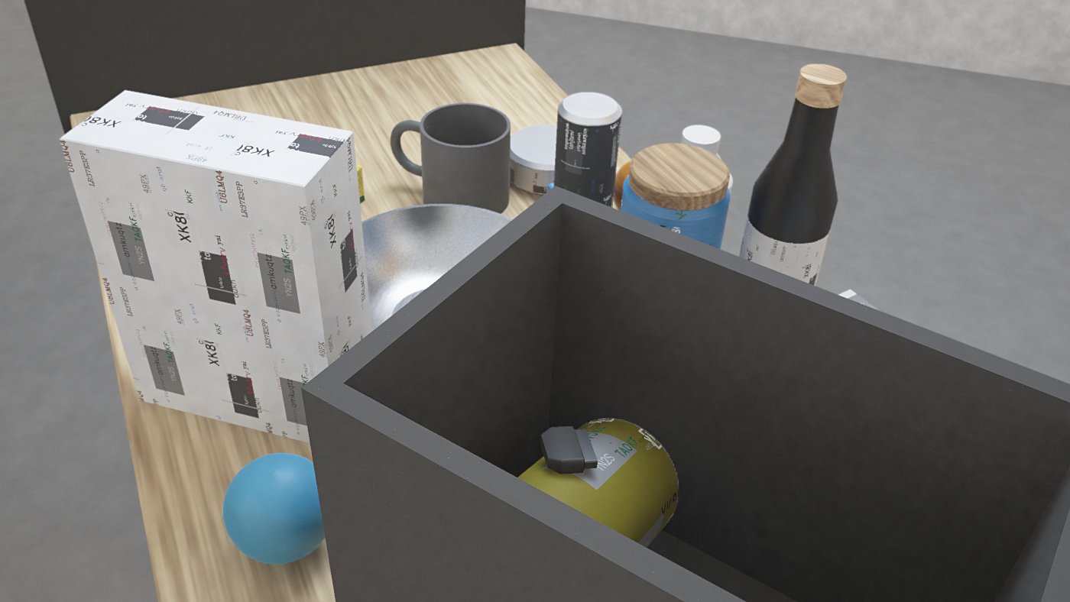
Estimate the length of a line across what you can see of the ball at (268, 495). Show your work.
True size ≈ 6.3 cm
Endpoints: (262, 456), (279, 563)
Size in the image = √((279 − 262)² + (563 − 456)²) = 108 px
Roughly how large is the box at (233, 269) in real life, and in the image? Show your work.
True size ≈ 17.6 cm
Endpoints: (92, 244), (368, 294)
Size in the image = √((368 − 92)² + (294 − 244)²) = 280 px
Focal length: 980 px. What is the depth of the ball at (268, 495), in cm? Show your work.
Distance from the camera = focal length × true size / size in the image = 980 × 6.3 / 108 = 57.2 cm
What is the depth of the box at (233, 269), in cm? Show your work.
Distance from the camera = focal length × true size / size in the image = 980 × 17.6 / 280 = 61.6 cm
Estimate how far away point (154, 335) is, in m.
0.67
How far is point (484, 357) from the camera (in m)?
0.53
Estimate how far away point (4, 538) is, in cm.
166.1
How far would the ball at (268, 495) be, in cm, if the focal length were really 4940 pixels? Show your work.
Distance from the camera = focal length × true size / size in the image = 4940 × 6.3 / 108 = 288.2 cm
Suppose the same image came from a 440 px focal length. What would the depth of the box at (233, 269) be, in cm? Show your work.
Distance from the camera = focal length × true size / size in the image = 440 × 17.6 / 280 = 27.7 cm
